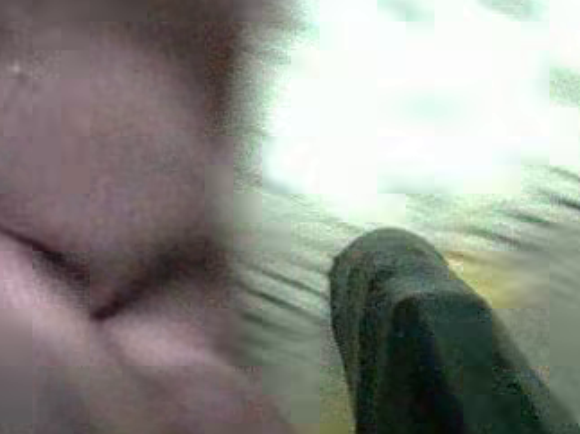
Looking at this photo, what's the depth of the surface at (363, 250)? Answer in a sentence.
It's 10.7 centimeters away.

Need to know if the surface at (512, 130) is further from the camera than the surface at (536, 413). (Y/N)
Y

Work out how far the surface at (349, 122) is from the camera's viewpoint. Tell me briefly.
Around 11.0 centimeters.

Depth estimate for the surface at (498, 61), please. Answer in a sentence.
Its depth is about 11.9 centimeters.

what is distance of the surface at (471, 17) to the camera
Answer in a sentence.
I'd estimate 11.9 centimeters.

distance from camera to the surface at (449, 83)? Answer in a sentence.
I'd estimate 11.6 centimeters.

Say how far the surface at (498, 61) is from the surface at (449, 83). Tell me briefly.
Best guess: 0.9 centimeters.

